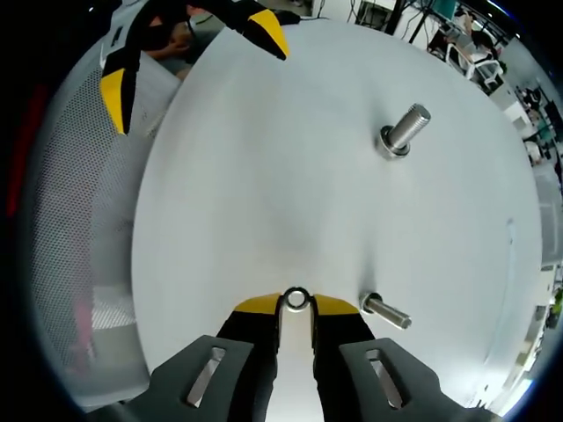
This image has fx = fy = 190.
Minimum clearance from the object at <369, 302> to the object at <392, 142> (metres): 0.120
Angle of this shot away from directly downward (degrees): 12
